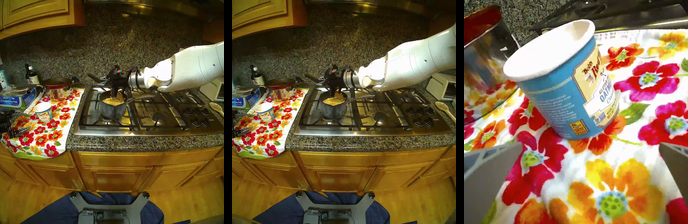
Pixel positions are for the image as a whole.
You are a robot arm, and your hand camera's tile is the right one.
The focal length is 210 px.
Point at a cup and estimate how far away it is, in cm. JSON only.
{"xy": [567, 83], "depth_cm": 15.3}
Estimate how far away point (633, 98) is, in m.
0.206
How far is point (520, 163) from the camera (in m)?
0.192
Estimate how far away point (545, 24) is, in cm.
56.3
